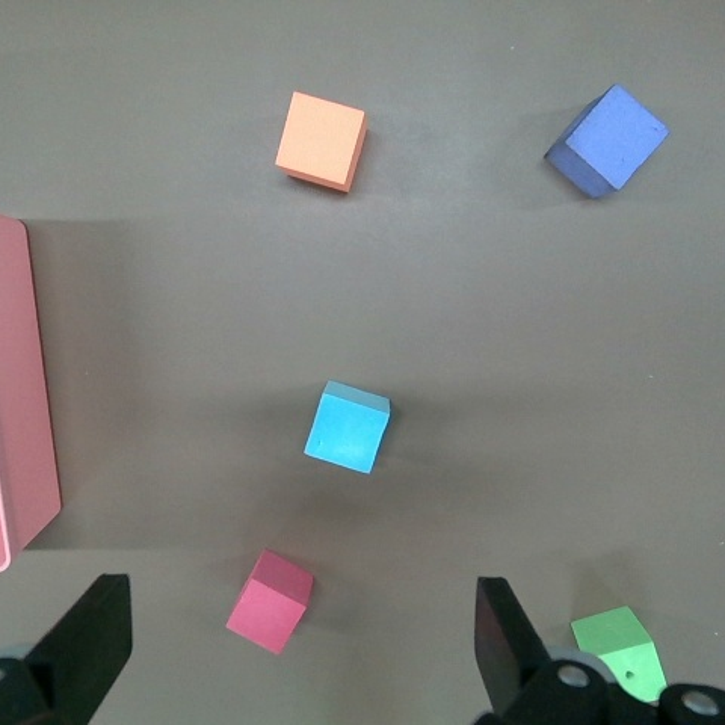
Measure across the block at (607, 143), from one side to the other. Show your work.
Real span ≈ 6.4 cm
Opposite edges: (577, 116), (636, 170)
Span in pixels = √((636 - 577)² + (170 - 116)²) = 80 px
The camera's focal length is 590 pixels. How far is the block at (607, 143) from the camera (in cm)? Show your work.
Distance from the camera = focal length × real span / span in pixels = 590 × 6.4 / 80 = 47.2 cm
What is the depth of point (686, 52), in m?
0.51
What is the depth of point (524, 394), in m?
0.56
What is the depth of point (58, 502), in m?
0.60
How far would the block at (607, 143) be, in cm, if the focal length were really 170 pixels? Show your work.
Distance from the camera = focal length × real span / span in pixels = 170 × 6.4 / 80 = 13.6 cm
